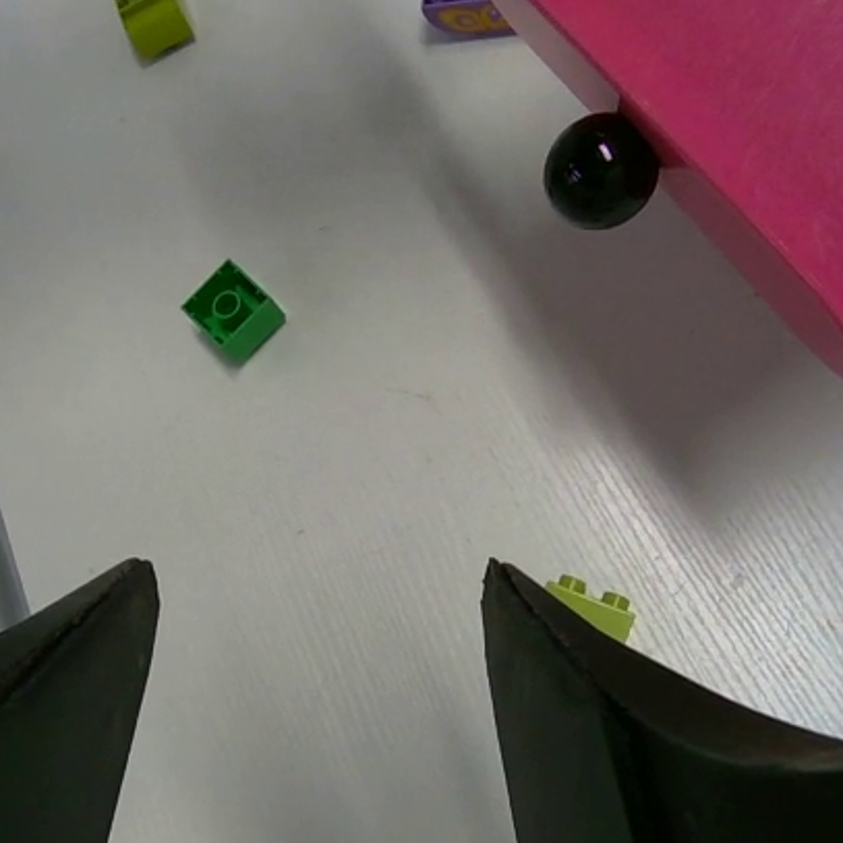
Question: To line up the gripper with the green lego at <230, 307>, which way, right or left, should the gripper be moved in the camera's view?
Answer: Left.

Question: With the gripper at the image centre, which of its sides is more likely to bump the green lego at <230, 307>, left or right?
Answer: Left.

